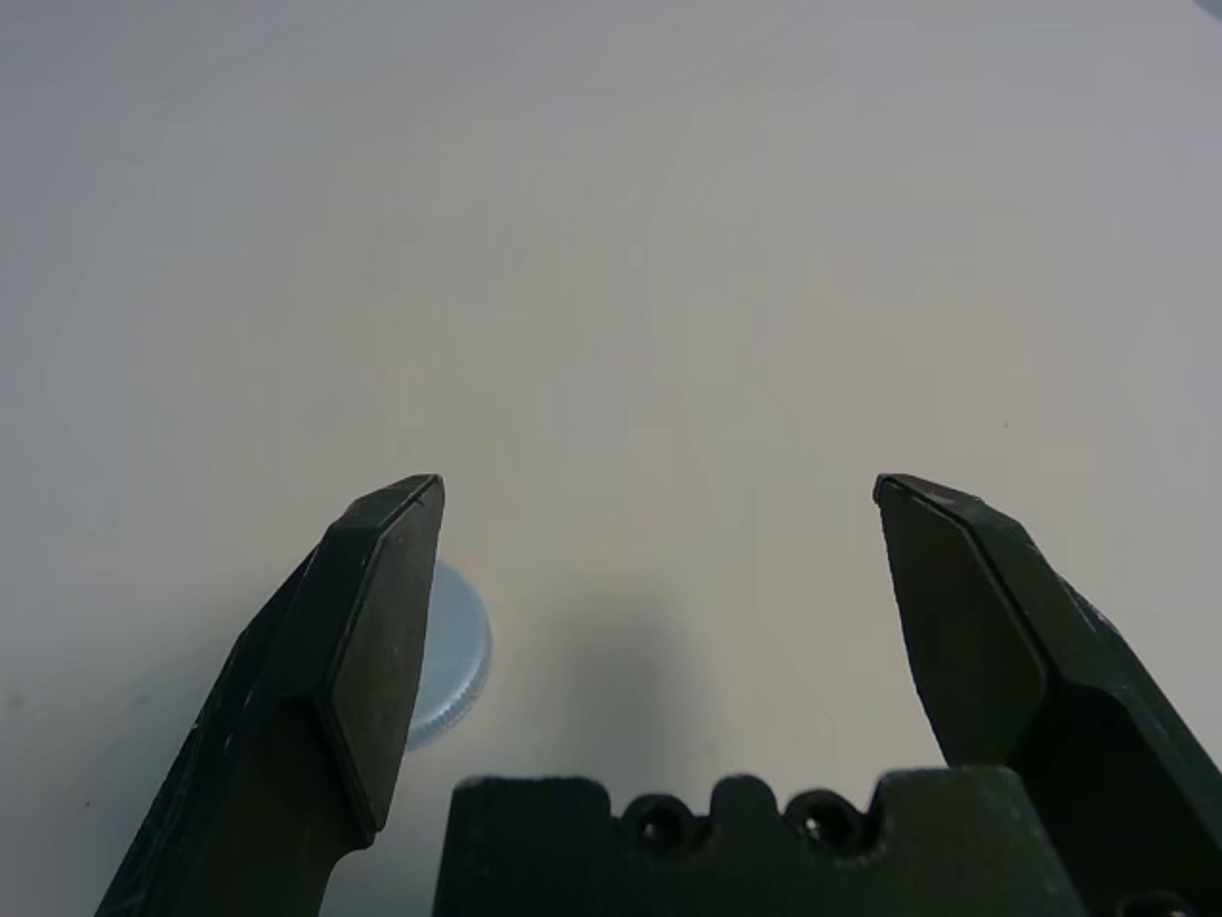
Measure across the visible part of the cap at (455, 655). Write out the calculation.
Physical size ≈ 3.7 cm
Edges: (443, 732), (467, 581)
Size in pixels = √((467 - 443)² + (732 - 581)²) = 153 px
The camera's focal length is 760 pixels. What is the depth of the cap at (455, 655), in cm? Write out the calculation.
Distance = focal length · physical size / size in pixels = 760 · 3.7 / 153 = 18.4 cm
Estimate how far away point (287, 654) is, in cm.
8.0
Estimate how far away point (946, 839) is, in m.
0.06
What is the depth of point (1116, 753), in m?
0.07
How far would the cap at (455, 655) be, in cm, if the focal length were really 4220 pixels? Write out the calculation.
Distance = focal length · physical size / size in pixels = 4220 · 3.7 / 153 = 102.1 cm
